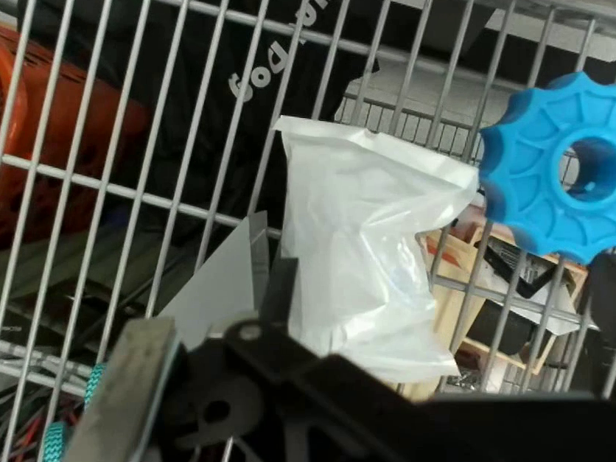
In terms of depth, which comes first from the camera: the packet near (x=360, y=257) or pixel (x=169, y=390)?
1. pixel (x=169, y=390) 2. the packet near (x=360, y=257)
1
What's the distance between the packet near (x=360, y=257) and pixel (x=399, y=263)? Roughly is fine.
0.02 m.
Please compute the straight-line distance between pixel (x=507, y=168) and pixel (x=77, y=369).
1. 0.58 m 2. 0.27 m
2
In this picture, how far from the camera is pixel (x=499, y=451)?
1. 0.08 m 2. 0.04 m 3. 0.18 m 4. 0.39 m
1
